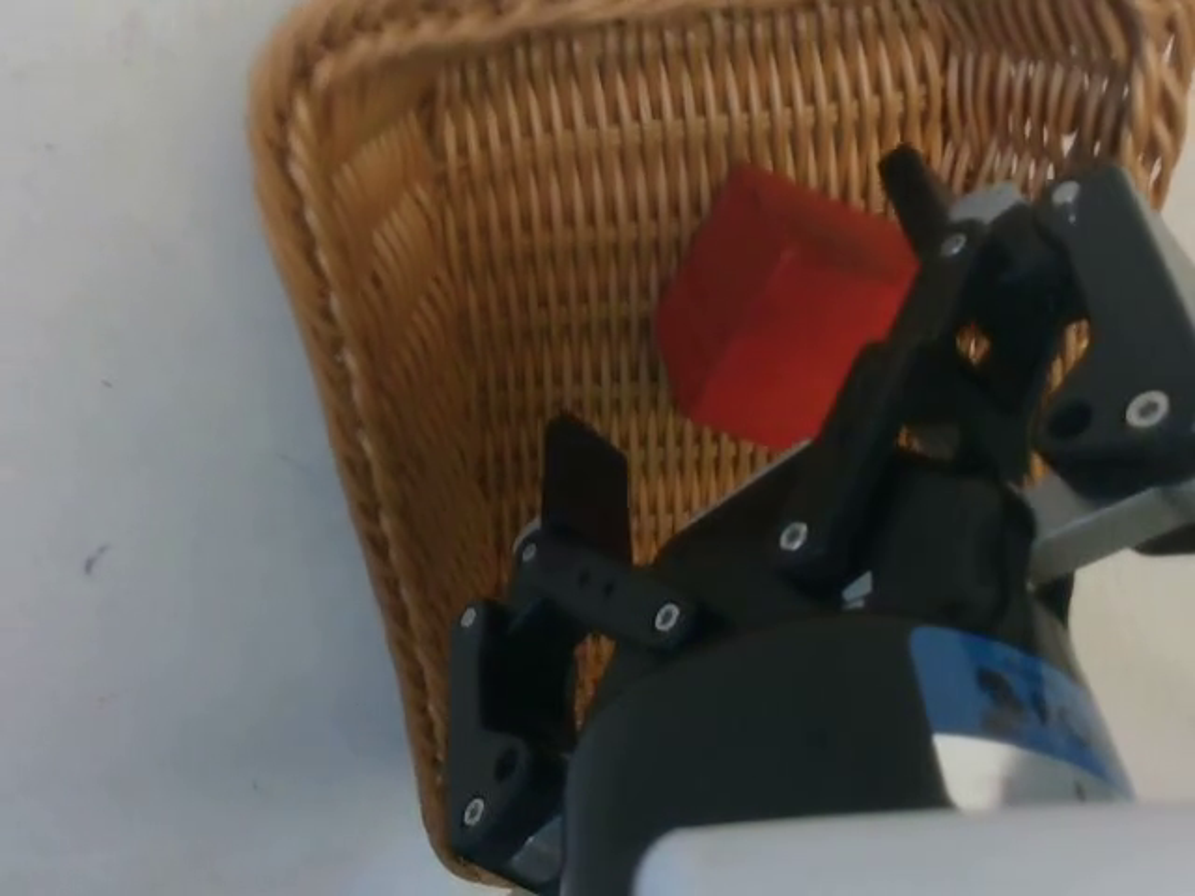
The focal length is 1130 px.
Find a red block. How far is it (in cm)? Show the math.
Location: (781, 331)
Edge pixels: (713, 429), (835, 200)
Size in the image = sqrt((835 - 713)^2 + (429 - 200)^2) = 259 px
True size ≈ 6.4 cm
Depth = focal length * true size / size in the image = 1130 * 6.4 / 259 = 27.9 cm
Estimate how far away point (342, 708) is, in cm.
42.0
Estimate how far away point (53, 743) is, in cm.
42.2
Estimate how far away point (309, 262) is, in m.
0.236
